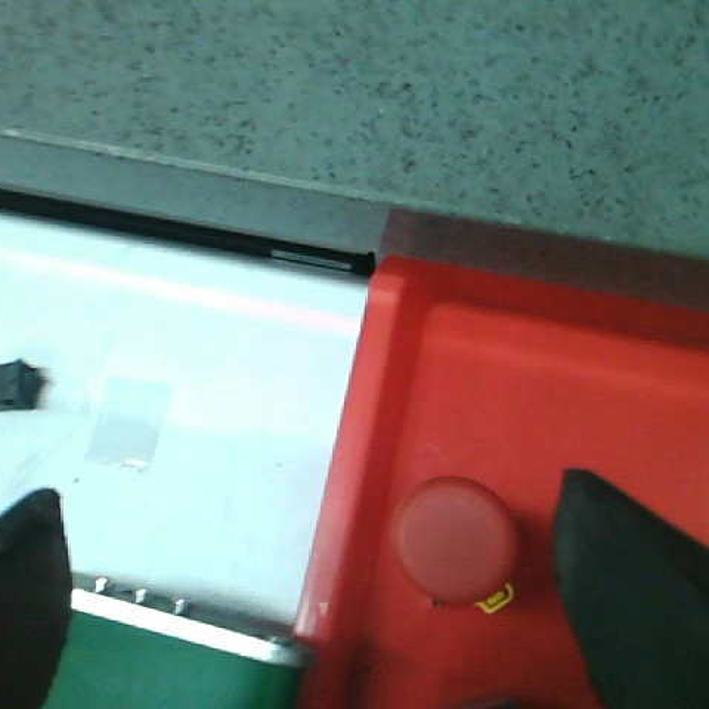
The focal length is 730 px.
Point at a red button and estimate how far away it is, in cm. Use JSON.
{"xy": [454, 531], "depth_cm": 21.9}
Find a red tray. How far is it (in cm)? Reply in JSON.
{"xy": [504, 383], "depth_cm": 30.8}
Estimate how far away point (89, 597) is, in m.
0.233
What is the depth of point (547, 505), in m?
0.291
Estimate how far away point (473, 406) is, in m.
0.307
